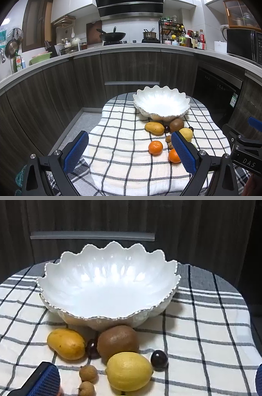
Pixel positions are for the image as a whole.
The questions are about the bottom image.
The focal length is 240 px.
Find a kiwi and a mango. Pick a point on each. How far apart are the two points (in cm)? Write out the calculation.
Kiwi: at (117, 340), depth: about 33.7 cm
Mango: at (66, 344), depth: about 33.7 cm
Offset across the image: about 8.0 cm
Depth offset = 33.7 - 33.7 = 0.0 cm
Straight-line distance = sqrt(offset across the image^2 + depth offset^2) = sqrt(8.0^2 + 0.0^2) = 8.0 cm
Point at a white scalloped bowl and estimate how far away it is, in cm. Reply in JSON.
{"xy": [109, 290], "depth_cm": 52.0}
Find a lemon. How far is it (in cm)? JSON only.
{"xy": [129, 371], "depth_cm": 29.0}
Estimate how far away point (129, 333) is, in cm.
34.7
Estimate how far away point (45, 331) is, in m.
0.397
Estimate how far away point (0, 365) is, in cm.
31.5
